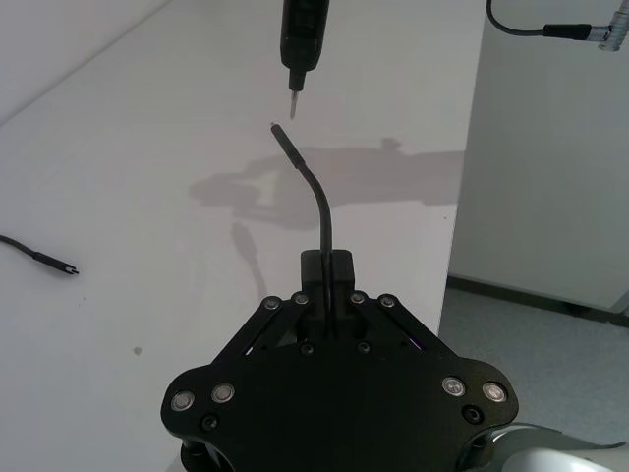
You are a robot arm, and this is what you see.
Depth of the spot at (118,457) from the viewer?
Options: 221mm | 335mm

221mm

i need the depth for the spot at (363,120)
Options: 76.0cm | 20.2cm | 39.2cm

39.2cm

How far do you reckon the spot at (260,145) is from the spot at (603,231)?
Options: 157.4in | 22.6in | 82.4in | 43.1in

43.1in

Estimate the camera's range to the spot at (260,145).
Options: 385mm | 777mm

385mm

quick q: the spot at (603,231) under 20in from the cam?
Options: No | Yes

No

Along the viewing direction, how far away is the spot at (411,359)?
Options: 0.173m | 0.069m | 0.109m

0.109m

